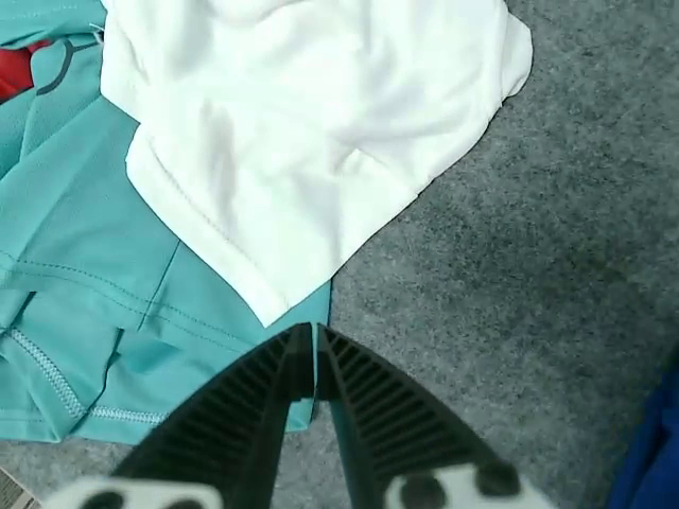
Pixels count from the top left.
(1) Work out how far the white knit shirt at (319, 127) is from the camera's viewpoint. In cm, please.
Solution: 22.5 centimetres.
(2) Say whether the surface at (598, 444) is located less than 30 centimetres from the camera that shot this. Reply YES or NO.
Solution: YES.
(3) At what distance from the camera does the surface at (360, 46) appear, in cm?
Solution: 22.5 centimetres.
(4) Distance of the teal shirt at (85, 253) from the lens, in cm?
Solution: 21.5 centimetres.
(5) The surface at (519, 306) — depth, in cm?
Solution: 24.3 centimetres.
(6) Give me the direct distance from the white knit shirt at (319, 127) to the surface at (360, 46). In cm, please.
Solution: 4.2 centimetres.
(7) How far away from the viewer does the surface at (422, 116) sit, in cm?
Solution: 23.3 centimetres.
(8) Ranking the surface at (52, 426) and the surface at (68, 244) by distance from the camera, which comes out farther?
Solution: The surface at (52, 426).
